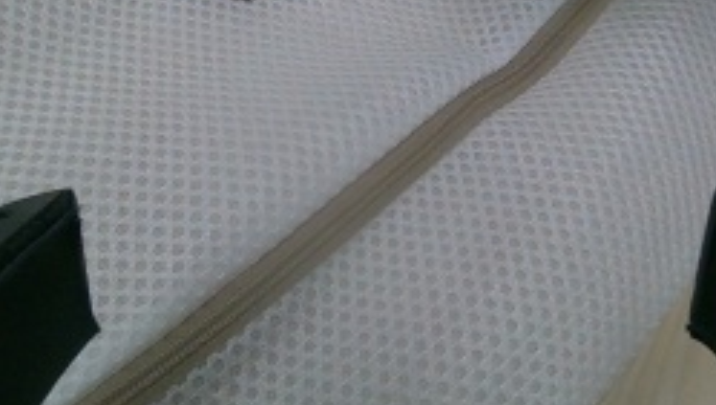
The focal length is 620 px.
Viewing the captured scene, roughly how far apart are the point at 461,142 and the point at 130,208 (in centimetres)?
8.6

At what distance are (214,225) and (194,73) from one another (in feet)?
0.144

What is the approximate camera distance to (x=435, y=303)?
151 mm

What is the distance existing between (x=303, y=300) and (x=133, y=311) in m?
0.038

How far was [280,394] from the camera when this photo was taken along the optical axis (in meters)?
0.136

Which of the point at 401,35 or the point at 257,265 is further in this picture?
the point at 401,35

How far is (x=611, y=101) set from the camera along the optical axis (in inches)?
7.27

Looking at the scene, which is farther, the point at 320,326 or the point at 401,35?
the point at 401,35

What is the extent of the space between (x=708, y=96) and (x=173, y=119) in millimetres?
159

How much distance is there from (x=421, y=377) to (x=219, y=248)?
0.055 metres

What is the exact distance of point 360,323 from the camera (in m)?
0.145

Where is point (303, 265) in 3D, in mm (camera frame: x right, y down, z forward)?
(-13, 15, 147)

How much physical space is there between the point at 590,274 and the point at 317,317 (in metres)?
0.072

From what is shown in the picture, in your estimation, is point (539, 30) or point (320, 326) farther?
point (539, 30)

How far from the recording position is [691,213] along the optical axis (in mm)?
177

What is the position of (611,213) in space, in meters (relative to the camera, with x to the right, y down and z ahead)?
(0.068, 0.003, 0.171)

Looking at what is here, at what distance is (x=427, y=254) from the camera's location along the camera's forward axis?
15.5 cm

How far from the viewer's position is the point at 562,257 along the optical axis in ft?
0.536

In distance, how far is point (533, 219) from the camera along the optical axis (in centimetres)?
16.5

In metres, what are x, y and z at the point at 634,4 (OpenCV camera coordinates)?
(0.089, -0.064, 0.201)

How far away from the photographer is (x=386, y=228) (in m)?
0.155
